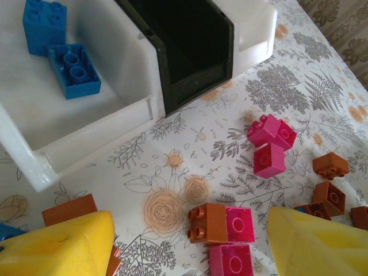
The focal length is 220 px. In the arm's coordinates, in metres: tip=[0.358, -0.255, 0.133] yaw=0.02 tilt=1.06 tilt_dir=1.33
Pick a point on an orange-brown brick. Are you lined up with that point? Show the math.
Orange-brown brick: pixel (208, 221)
Where the gripper would land if lowered vertically: (131, 246)
Offset right in the image ≈ 0.055 m
Offset up in the image ≈ 0.019 m
Image right, in the arm's axes = (cos(yaw), sin(yaw)) = (cos(0.02), sin(0.02)) = (1.000, 0.020)
Image up, in the arm's axes = (-sin(yaw), cos(yaw)) = (-0.020, 1.000)
Move = offset right × image right + offset up × image up = 0.055 × (1.000, 0.020) + 0.019 × (-0.020, 1.000) = (0.055, 0.020) m
Goal = tip + move = (0.358, -0.255) + (0.055, 0.020) = (0.413, -0.235) m
Length of the move = √(0.055² + 0.020²) = 0.059 m
Lined up (within 0.02 m)? 0.059 ≥ 0.02, so no
